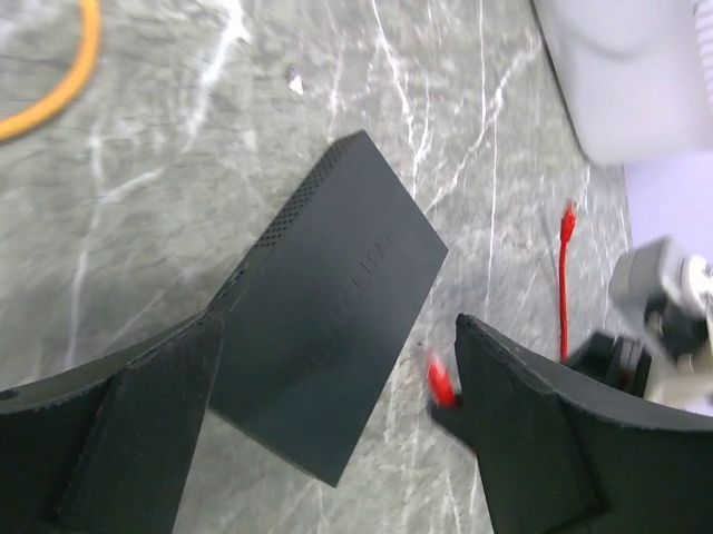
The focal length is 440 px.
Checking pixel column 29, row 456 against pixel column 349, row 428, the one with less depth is pixel column 29, row 456.
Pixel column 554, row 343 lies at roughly 0.444 m from the camera.
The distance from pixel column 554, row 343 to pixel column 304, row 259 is 0.339 m.
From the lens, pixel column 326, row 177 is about 0.220 m away.
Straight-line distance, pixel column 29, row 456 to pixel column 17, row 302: 0.114 m.
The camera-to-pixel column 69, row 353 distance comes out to 0.161 m.
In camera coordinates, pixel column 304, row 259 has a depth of 0.207 m.
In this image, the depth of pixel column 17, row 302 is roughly 0.151 m.
